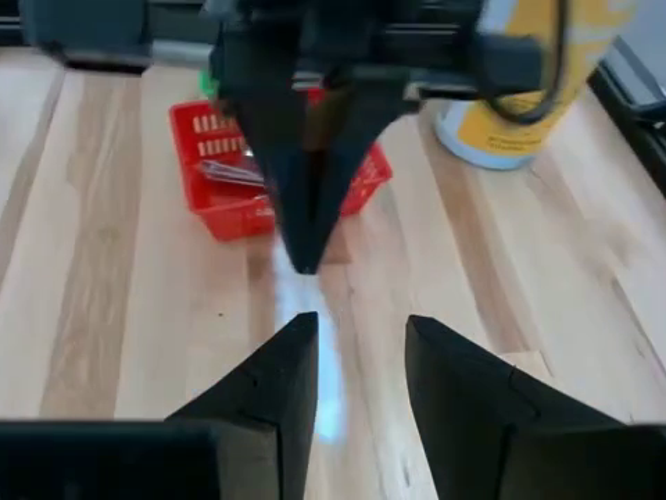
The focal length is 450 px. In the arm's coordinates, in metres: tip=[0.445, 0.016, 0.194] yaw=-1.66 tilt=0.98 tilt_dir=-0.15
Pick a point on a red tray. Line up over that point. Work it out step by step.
Red tray: at (231, 206)
Going straight down, the gripper lands at: (308, 474)
Offset right in the picture ≈ -0.061 m
Offset up in the picture ≈ 0.164 m
Picture right, in the arm's axes = (cos(yaw), sin(yaw)) = (cos(-1.66), sin(-1.66)) = (-0.089, -0.996)
Picture up, in the arm's axes = (-sin(yaw), cos(yaw)) = (0.996, -0.089)
Move = offset right × picture right + offset up × picture up = -0.061 × (-0.089, -0.996) + 0.164 × (0.996, -0.089) = (0.169, 0.046) m
Goal = tip + move = (0.445, 0.016) + (0.169, 0.046) = (0.614, 0.062) m
Distance to move = √(0.169² + 0.046²) = 0.175 m
Already lined up (within 0.02 m)? 0.175 ≥ 0.02, so no
